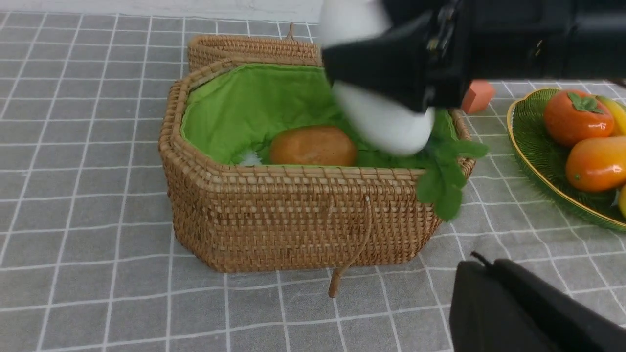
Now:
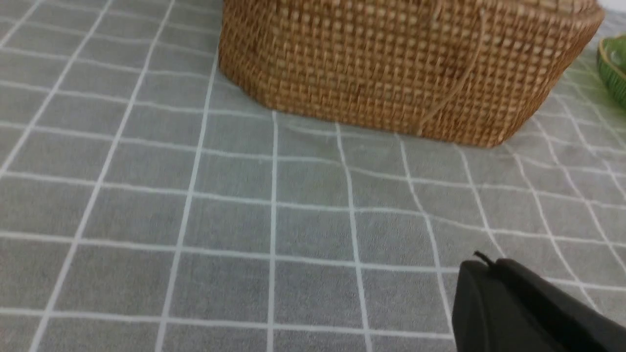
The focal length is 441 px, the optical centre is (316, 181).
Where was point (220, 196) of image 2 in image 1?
out of view
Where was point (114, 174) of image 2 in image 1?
out of view
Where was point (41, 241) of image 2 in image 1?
out of view
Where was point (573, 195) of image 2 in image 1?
hidden
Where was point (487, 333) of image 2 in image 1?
on the gripper
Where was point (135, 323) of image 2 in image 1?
out of view
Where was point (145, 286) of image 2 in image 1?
out of view
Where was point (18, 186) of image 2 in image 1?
out of view
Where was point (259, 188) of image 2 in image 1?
out of view
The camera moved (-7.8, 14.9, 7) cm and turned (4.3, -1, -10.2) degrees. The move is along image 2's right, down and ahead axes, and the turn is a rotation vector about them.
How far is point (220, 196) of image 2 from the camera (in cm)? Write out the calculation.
In image 1: out of view, so can't triangulate
Depth by eye ≈ 26.5 cm
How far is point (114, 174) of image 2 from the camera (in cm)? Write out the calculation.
In image 1: out of view, so can't triangulate
Depth by eye ≈ 25.7 cm
